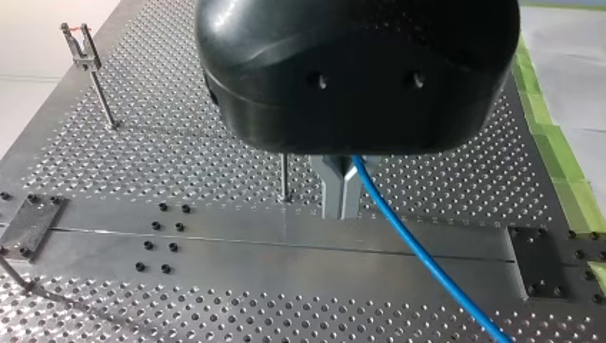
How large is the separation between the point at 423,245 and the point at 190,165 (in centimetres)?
34.1

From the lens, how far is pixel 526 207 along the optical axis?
0.59m

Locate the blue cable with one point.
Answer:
(420,257)

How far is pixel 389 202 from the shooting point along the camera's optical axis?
0.59 metres

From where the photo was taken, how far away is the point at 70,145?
0.65 meters

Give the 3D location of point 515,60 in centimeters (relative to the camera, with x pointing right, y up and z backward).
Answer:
(39.6, 22.9, -83.0)

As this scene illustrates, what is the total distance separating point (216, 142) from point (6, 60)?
170.6cm

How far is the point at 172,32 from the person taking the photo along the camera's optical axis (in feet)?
2.87

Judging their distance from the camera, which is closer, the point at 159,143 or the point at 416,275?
the point at 416,275

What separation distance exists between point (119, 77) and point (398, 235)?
553 mm

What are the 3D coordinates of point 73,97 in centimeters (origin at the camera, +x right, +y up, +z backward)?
(-38.6, 13.8, -72.4)

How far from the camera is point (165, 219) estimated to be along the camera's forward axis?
1.844ft

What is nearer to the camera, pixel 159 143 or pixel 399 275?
pixel 399 275

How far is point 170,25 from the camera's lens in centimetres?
89.2

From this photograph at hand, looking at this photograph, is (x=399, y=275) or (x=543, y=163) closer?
(x=399, y=275)

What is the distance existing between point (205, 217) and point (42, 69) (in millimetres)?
1729

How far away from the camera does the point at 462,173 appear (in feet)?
2.06

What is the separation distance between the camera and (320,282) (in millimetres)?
506
